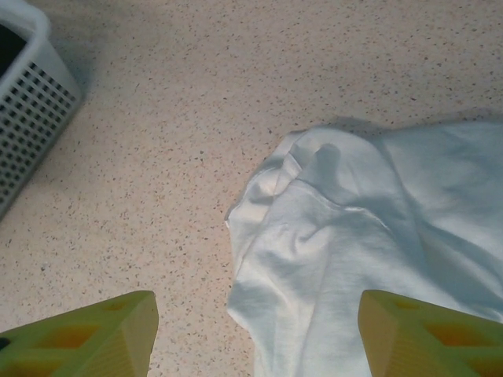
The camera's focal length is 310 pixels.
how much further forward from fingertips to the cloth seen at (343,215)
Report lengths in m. 0.133 metres
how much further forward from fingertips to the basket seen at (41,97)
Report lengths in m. 0.281 metres
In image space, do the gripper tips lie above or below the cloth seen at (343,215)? below
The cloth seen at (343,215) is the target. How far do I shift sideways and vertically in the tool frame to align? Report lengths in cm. right 6.6 centimetres, down 4.7 centimetres
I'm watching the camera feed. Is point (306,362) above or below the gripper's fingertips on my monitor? below
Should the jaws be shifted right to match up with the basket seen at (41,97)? no
